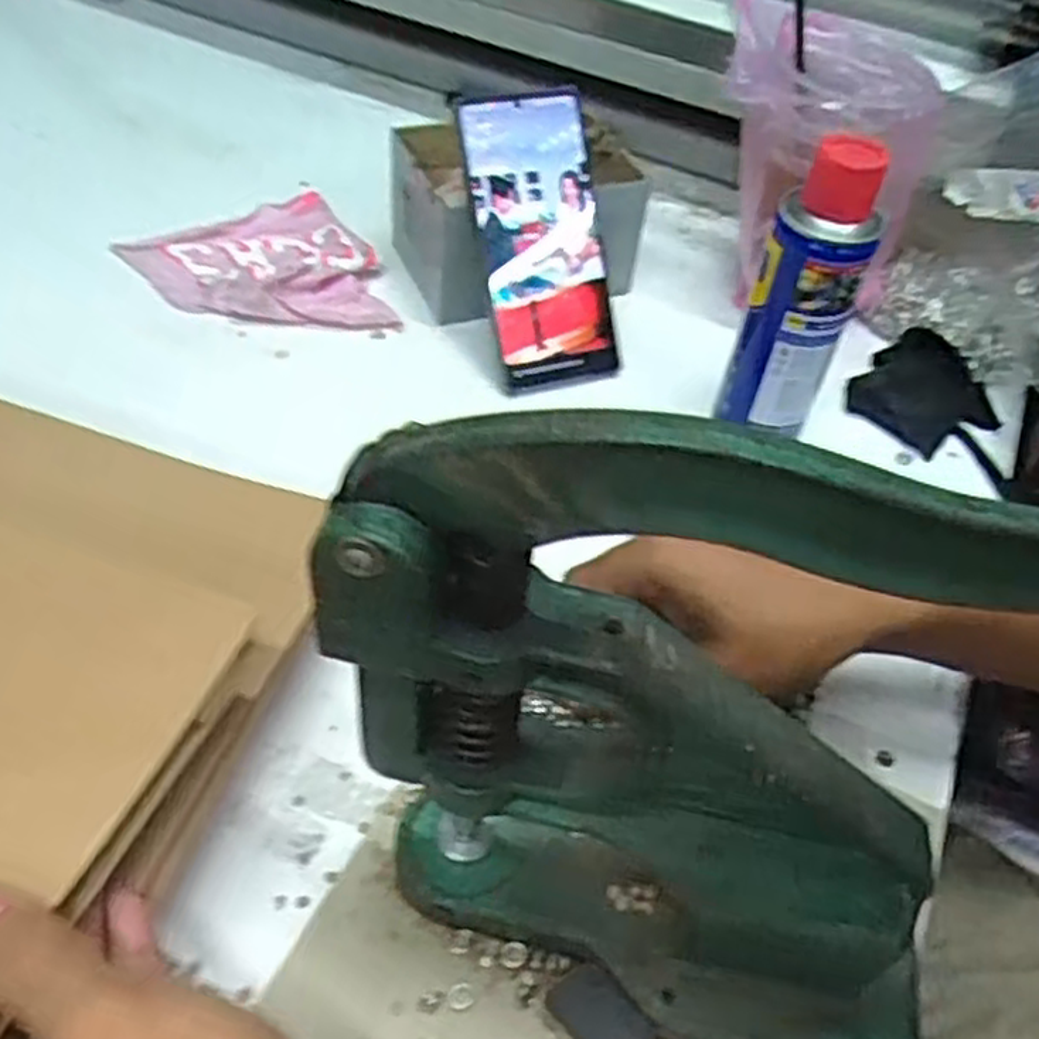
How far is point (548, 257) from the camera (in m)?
0.554
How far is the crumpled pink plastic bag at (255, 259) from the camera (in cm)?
61.7
